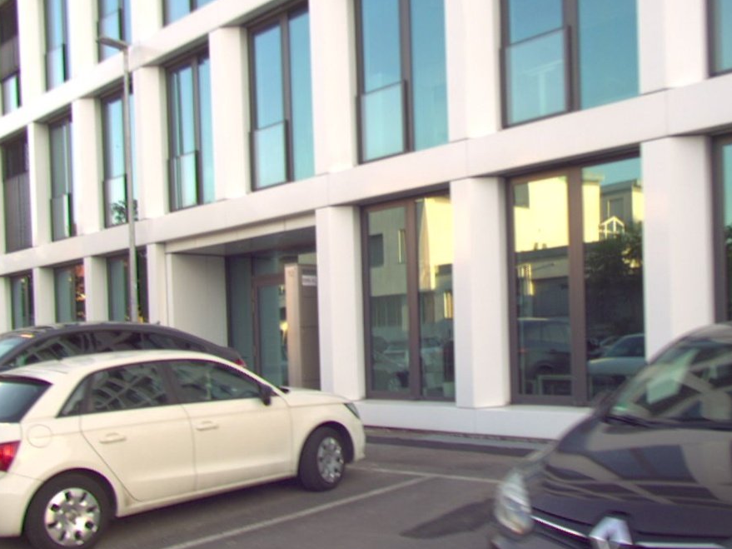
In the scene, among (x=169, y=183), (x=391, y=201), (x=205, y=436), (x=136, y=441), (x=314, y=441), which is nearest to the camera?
(x=136, y=441)

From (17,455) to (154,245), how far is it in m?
10.7

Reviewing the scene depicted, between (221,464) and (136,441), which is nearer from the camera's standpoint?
(136,441)

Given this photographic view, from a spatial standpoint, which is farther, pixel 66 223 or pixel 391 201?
pixel 66 223

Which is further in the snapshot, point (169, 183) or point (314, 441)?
point (169, 183)

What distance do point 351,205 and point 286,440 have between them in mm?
5802

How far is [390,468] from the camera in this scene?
875 centimetres

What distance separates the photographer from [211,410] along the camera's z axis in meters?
6.88

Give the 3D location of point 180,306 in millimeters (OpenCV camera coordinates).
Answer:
(-3638, 619, 16360)

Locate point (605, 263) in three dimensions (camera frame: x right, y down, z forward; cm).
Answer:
(811, -33, 2809)

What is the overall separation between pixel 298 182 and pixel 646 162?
617 cm

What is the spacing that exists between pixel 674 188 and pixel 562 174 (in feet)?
5.44

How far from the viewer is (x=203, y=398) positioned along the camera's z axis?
6919 mm

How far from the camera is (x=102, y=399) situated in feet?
21.3

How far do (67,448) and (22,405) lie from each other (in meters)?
0.49

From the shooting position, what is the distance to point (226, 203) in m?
14.6

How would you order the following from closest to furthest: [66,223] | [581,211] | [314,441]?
[314,441]
[581,211]
[66,223]

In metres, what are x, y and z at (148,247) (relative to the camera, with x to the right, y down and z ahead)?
(-4.26, -0.49, 16.49)

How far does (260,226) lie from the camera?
14.3 metres

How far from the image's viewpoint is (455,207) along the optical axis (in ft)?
35.7

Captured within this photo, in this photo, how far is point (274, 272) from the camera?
18.1 meters

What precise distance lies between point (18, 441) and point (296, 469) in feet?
8.03

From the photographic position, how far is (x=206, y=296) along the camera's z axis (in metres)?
16.8
